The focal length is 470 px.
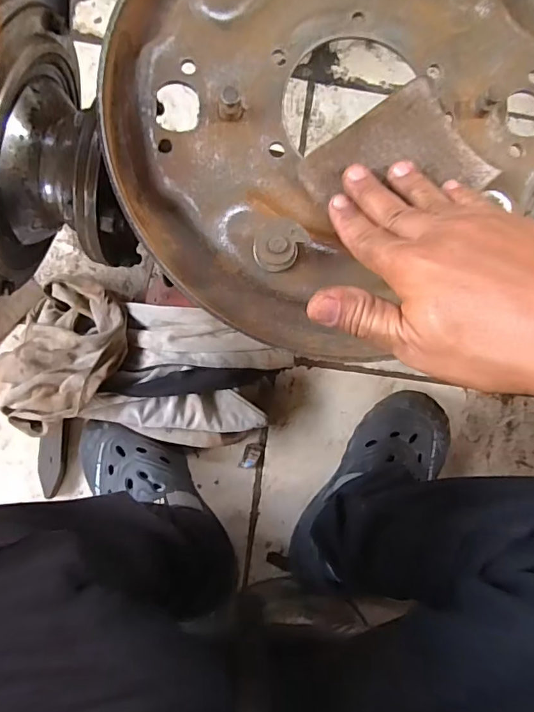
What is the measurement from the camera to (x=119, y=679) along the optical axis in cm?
26.5

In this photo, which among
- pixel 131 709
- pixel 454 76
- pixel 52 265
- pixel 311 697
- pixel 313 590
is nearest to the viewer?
pixel 131 709

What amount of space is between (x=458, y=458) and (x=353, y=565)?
0.250m

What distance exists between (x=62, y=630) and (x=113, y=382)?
326 millimetres

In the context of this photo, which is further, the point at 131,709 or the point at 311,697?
the point at 311,697

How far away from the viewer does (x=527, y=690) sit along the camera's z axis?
261 millimetres

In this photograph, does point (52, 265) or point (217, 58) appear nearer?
point (217, 58)

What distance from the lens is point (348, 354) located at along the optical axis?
0.294m

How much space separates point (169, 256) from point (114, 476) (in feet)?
1.214

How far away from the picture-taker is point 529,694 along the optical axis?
0.850 ft

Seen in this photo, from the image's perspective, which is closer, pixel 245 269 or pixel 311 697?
pixel 245 269

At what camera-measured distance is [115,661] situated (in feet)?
0.882

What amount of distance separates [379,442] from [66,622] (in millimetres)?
414

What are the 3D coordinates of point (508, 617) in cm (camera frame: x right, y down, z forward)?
(14.3, 15.4, 28.1)

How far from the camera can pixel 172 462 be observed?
1.939 ft

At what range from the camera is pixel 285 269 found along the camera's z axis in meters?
0.280

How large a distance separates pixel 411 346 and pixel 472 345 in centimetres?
2.8

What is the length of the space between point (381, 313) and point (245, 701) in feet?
0.855

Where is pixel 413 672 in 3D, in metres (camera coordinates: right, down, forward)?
(0.097, 0.209, 0.316)

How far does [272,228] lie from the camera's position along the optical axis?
0.264 m

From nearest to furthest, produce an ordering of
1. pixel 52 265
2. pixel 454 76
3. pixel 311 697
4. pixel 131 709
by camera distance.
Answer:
pixel 131 709, pixel 454 76, pixel 311 697, pixel 52 265

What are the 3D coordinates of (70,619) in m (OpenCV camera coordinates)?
(-0.106, 0.142, 0.259)

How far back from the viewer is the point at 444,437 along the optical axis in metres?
0.601
